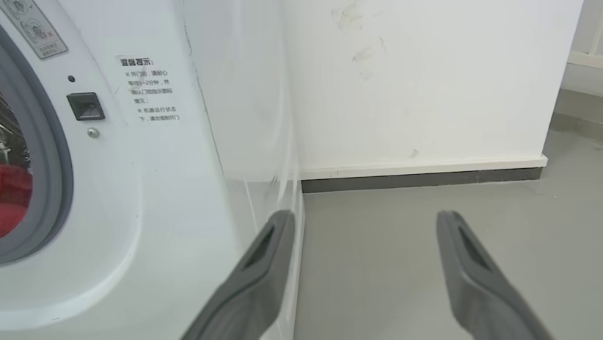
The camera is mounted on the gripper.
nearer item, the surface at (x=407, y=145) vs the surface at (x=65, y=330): The surface at (x=65, y=330).
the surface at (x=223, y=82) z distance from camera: 35.0 cm.
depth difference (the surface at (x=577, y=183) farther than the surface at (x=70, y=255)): 49.8 cm.
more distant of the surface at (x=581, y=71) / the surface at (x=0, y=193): The surface at (x=581, y=71).
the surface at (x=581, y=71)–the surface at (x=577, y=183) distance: 64.1 cm.
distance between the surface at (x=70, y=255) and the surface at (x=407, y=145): 76.4 cm.
